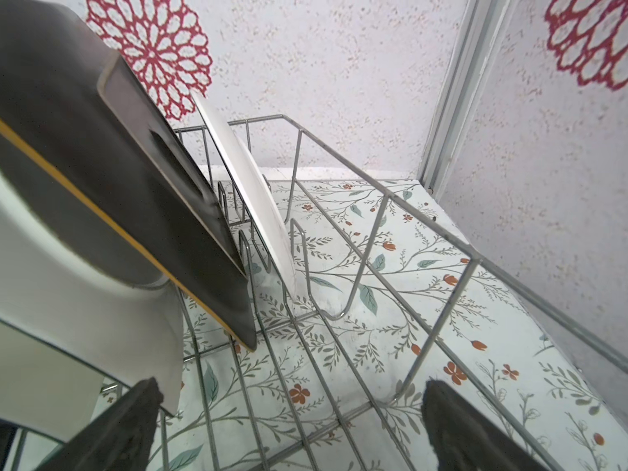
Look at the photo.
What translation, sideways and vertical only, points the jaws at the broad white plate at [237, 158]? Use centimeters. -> left: 3.2, then up: 5.3
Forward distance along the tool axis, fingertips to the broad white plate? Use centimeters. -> 11.1
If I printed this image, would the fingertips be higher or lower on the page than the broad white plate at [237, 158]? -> lower
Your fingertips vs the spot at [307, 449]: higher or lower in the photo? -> higher
